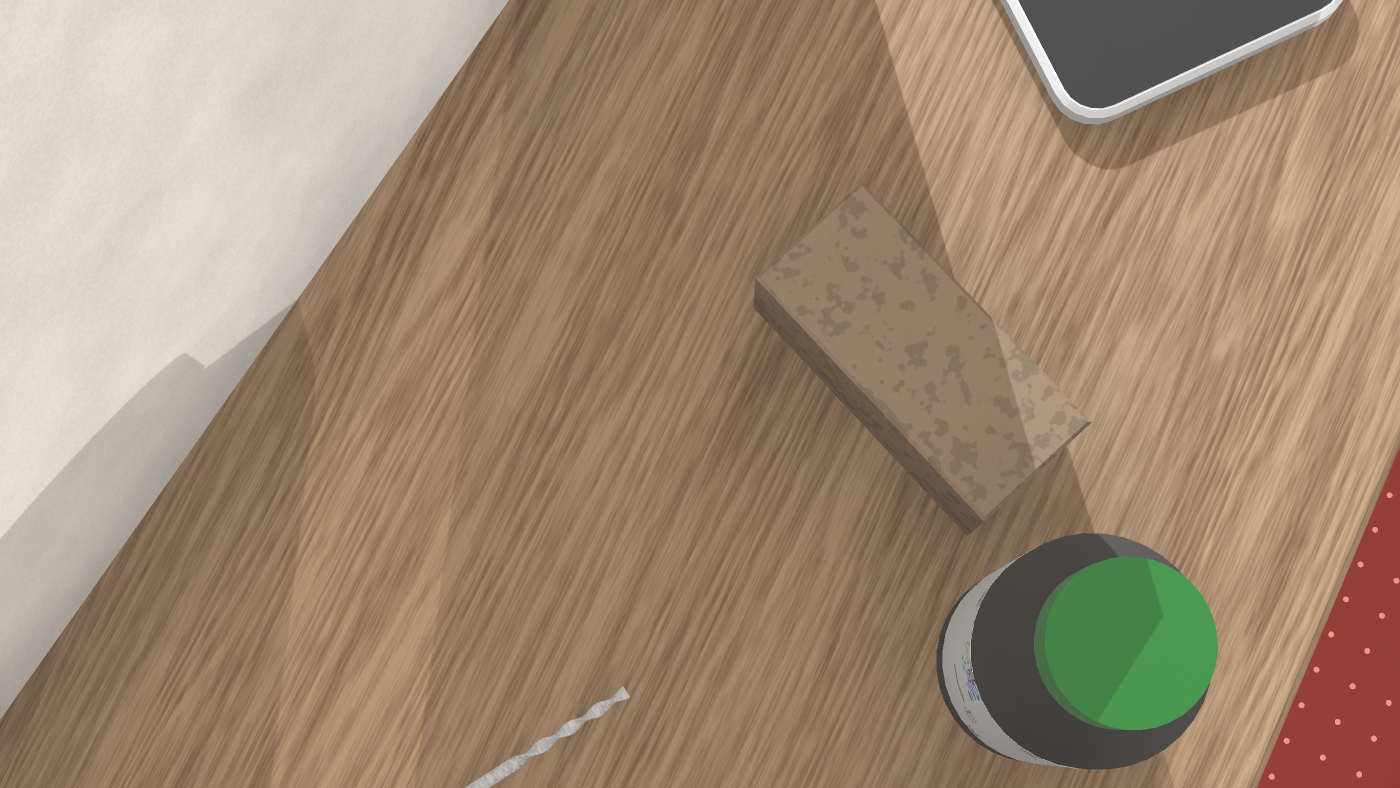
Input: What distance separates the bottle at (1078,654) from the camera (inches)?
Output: Roughly 13.9 inches.
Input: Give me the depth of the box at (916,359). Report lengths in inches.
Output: Roughly 17.5 inches.
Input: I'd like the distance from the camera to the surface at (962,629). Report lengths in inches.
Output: Roughly 16.5 inches.
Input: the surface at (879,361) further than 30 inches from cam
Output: No.
